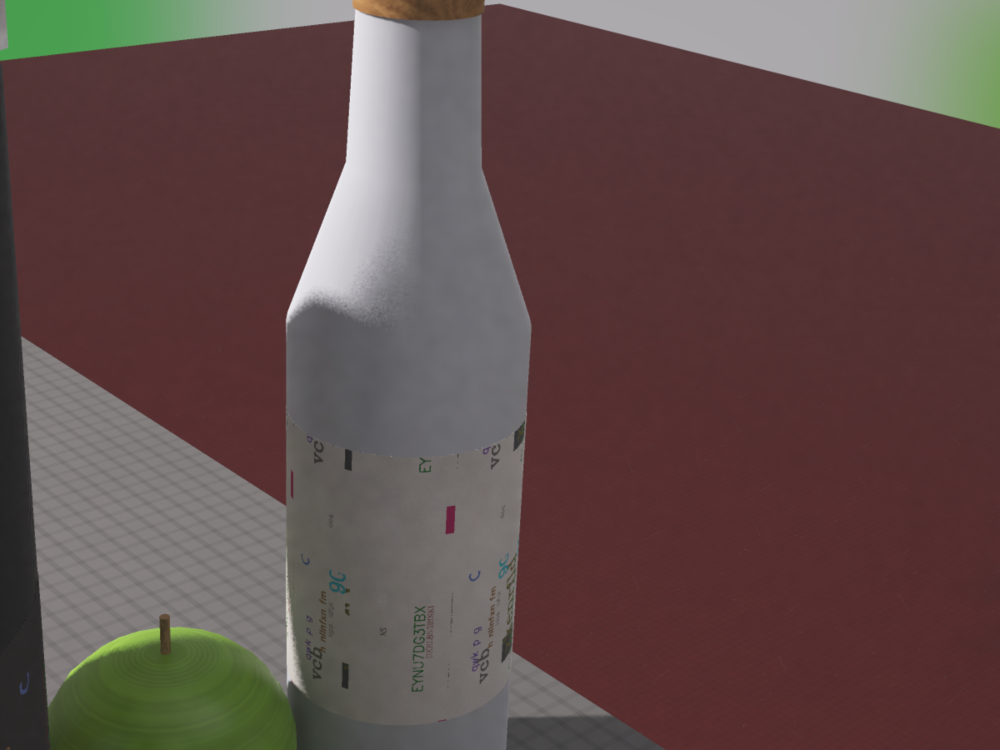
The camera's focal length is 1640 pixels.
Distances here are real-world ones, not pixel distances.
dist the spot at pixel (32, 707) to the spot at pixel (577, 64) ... 17.6 feet
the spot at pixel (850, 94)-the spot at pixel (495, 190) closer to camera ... The spot at pixel (495, 190)
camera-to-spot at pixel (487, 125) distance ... 15.3 feet
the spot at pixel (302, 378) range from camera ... 1.3 feet
